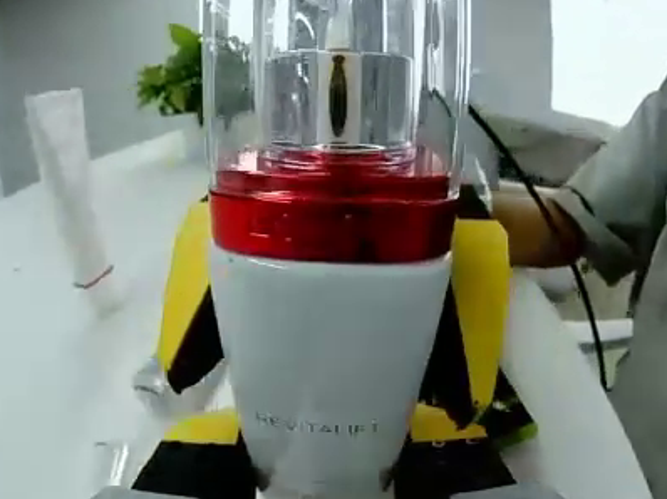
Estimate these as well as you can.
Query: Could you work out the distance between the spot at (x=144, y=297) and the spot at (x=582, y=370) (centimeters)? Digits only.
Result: 36
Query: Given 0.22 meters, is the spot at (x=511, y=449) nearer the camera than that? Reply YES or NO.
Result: YES
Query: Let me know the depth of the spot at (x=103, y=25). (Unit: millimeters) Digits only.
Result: 1938
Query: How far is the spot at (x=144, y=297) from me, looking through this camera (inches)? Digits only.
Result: 11
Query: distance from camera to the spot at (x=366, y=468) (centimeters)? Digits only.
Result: 7
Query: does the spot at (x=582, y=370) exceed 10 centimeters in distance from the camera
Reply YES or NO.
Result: YES
